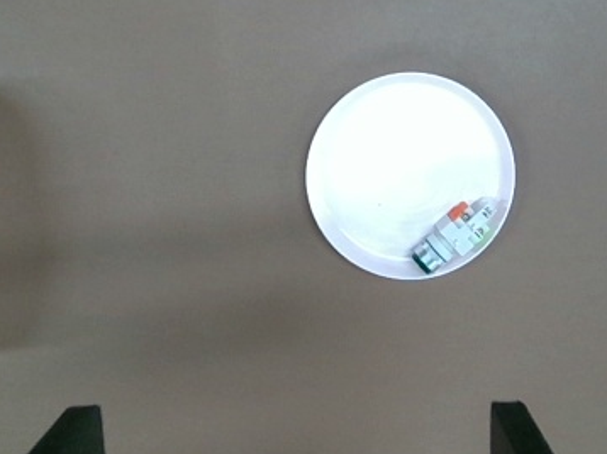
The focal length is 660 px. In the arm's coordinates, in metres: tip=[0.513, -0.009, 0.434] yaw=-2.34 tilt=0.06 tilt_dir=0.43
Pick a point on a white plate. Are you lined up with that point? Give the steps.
White plate: pixel (380, 149)
Spot straight below the gripper: (351, 197)
Error right in the picture: about 0.027 m
Error up in the picture: about 0.043 m
Picture right, in the arm's axes = (cos(yaw), sin(yaw)) = (cos(-2.34), sin(-2.34)) = (-0.696, -0.718)
Picture up, in the arm's axes = (-sin(yaw), cos(yaw)) = (0.718, -0.696)
Move = error right * picture right + error up * picture up = 0.027 * (-0.696, -0.718) + 0.043 * (0.718, -0.696) = (0.012, -0.049) m
New position = tip + move = (0.513, -0.009) + (0.012, -0.049) = (0.525, -0.058) m
Length of the move = sqrt(0.012^2 + (-0.049)^2) = 0.050 m
Lined up (within 0.02 m)? 0.050 >= 0.02, so no
